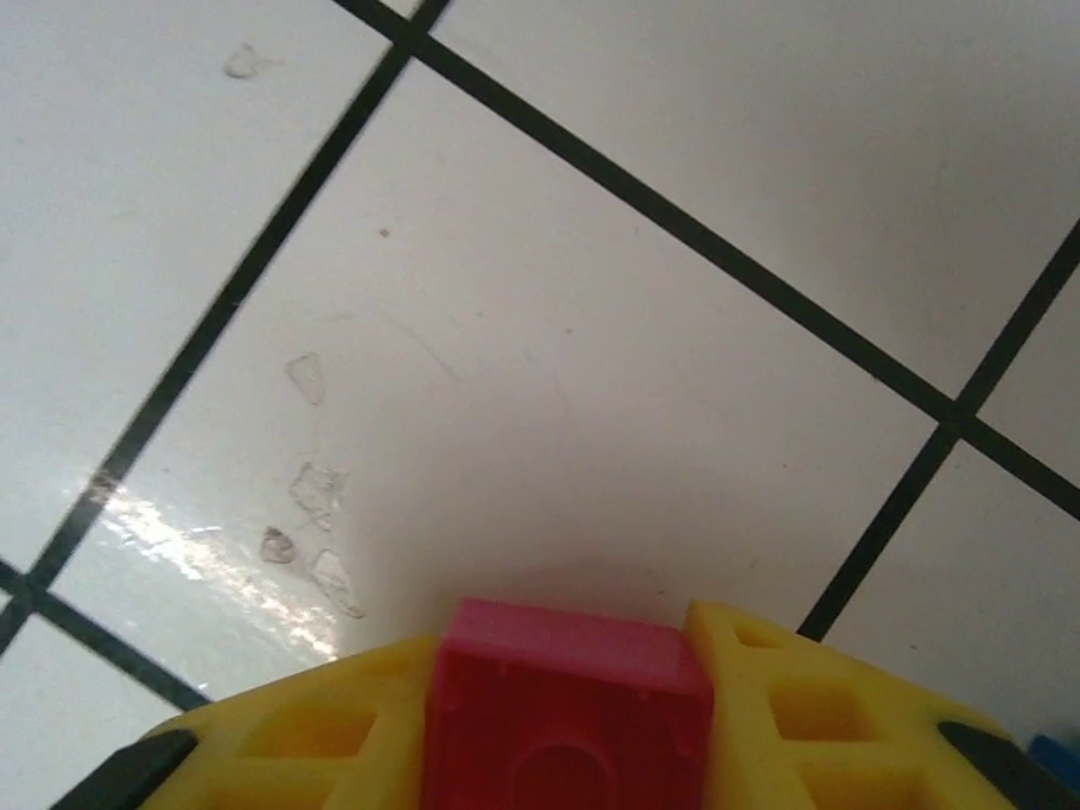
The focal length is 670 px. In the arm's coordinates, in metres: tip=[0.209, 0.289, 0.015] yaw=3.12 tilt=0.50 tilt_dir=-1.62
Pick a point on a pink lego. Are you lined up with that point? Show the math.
Pink lego: at (566, 701)
Where the gripper would land: (554, 658)
Error right in the image ~ 0.001 m
Error up in the image ~ 0.002 m
Image right, in the arm's axes = (cos(yaw), sin(yaw)) = (cos(3.12), sin(3.12)) = (-1.000, 0.022)
Image up, in the arm's axes = (-sin(yaw), cos(yaw)) = (-0.022, -1.000)
Move = error right * image right + error up * image up = 0.001 * (-1.000, 0.022) + 0.002 * (-0.022, -1.000) = (-0.001, -0.002) m
Goal = tip + move = (0.209, 0.289) + (-0.001, -0.002) = (0.208, 0.287) m
Distance to move = sqrt((-0.001)**2 + (-0.002)**2) = 0.002 m
Lined up (within 0.02 m)? 0.002 < 0.02, so yes
